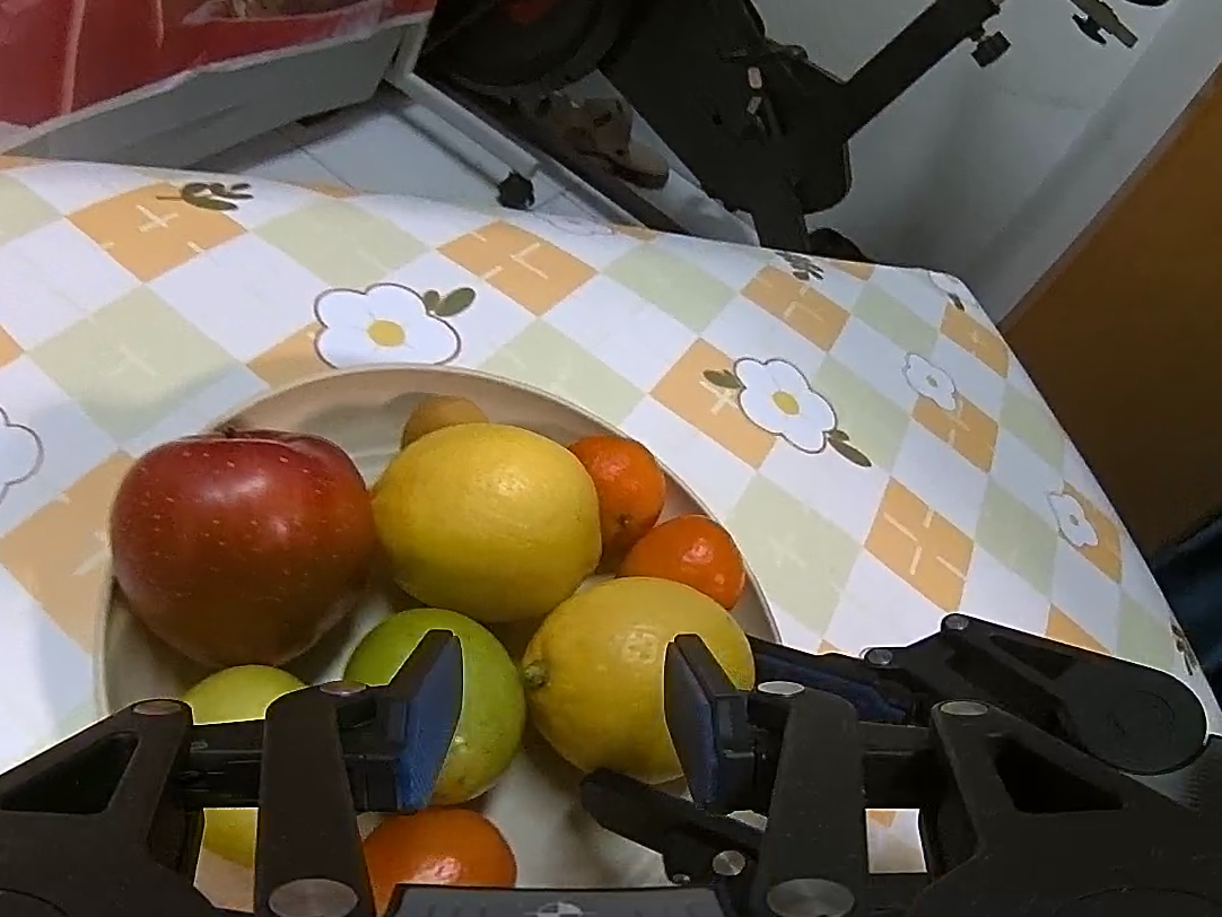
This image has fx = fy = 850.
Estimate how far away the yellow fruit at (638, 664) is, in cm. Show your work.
Real size ≈ 5.5 cm
Endpoints: (562, 756), (699, 592)
Size in the image = sqrt((699 - 562)^2 + (756 - 592)^2) = 214 px
Depth = focal length * real size / size in the image = 850 * 5.5 / 214 = 21.8 cm
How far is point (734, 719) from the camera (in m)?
0.11
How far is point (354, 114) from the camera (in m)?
1.23
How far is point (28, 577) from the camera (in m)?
0.21
